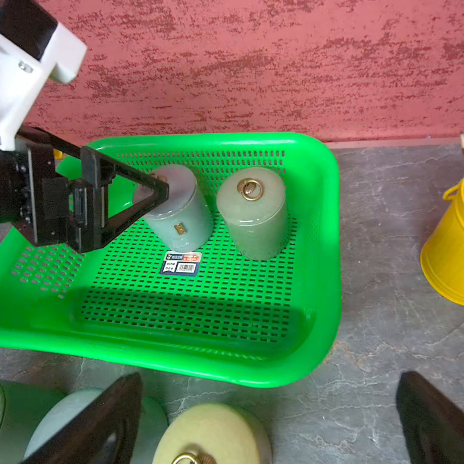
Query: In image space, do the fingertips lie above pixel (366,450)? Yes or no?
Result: Yes
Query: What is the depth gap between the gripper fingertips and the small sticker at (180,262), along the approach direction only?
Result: 0.257 m
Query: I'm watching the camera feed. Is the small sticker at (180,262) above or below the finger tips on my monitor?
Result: Above
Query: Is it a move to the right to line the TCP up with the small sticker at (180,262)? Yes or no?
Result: No
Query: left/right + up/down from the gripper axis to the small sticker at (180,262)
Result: Left 0.118 m and down 0.110 m
